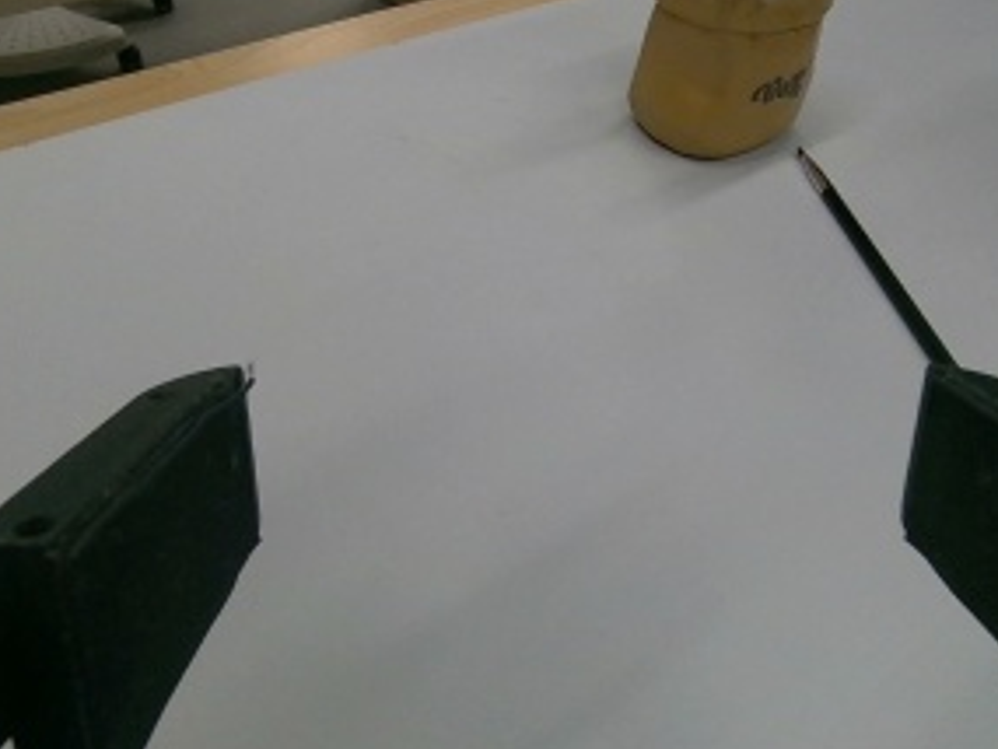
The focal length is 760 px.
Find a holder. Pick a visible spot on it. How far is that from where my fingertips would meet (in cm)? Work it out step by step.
Where the fingertips would meet: at (566, 407), depth ≈ 11.4 cm
Holder: at (730, 47), depth ≈ 32.1 cm
Forward = object depth - fingertip depth = 32.1 - 11.4 = 20.7 cm
Right of the fingertips ≈ 8.7 cm
Down from the fingertips ≈ -13.9 cm
Straight-line distance = √(forward² + right² + down²) = √(20.7² + 8.7² + (-13.9)²) = 26.4 cm
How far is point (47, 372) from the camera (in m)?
0.259
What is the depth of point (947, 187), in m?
0.345
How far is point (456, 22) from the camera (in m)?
0.509
